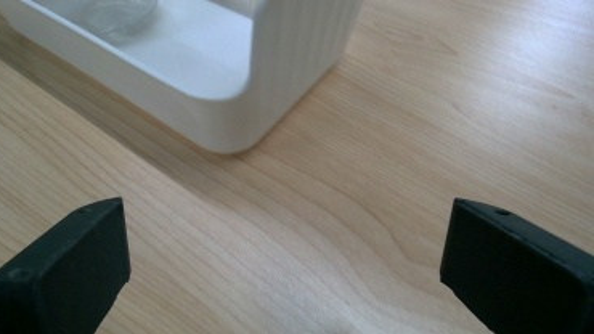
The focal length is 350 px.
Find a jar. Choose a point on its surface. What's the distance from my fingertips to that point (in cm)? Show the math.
Where the fingertips would meet: pixel (280, 212), depth ≈ 11.2 cm
Jar: pixel (114, 16), depth ≈ 22.6 cm
Ahead = object depth - fingertip depth = 22.6 - 11.2 = 11.4 cm
Right of the fingertips ≈ -9.9 cm
Down from the fingertips ≈ -12.1 cm
Straight-line distance = √(ahead² + right² + down²) = √(11.4² + (-9.9)² + (-12.1)²) = 19.3 cm
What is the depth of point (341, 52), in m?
0.227
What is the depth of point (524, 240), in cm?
7.0
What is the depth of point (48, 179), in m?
0.186
